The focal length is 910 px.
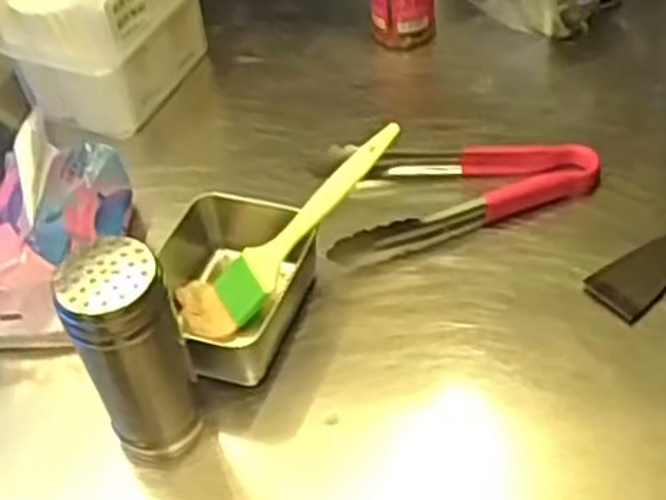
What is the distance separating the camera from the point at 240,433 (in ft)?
2.086

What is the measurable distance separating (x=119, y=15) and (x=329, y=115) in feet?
0.674

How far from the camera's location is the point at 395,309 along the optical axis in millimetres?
672

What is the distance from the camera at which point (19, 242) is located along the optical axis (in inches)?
25.33

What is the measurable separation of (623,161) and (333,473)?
0.364 meters

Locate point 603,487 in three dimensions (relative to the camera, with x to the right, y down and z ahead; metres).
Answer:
(0.170, 0.149, 0.567)

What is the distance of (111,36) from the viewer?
771mm

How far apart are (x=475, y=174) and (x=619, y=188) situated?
0.388ft

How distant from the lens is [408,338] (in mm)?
661

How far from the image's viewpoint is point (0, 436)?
2.076 feet

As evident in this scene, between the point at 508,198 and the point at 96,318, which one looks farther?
the point at 508,198

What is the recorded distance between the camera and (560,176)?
0.743m

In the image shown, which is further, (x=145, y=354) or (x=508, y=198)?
(x=508, y=198)

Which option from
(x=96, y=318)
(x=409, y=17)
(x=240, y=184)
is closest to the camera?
(x=96, y=318)

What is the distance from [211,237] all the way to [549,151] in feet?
0.950

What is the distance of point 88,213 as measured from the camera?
2.306ft

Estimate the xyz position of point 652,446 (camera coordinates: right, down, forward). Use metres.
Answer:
(0.208, 0.127, 0.587)

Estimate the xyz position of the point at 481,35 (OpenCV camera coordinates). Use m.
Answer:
(0.155, -0.223, 0.942)

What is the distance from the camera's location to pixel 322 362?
651mm

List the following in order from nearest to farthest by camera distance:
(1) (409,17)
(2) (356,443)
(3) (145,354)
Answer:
(3) (145,354), (2) (356,443), (1) (409,17)

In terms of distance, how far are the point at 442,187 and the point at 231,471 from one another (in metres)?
0.307

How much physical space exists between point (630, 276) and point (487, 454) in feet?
0.591

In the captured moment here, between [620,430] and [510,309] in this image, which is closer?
[620,430]
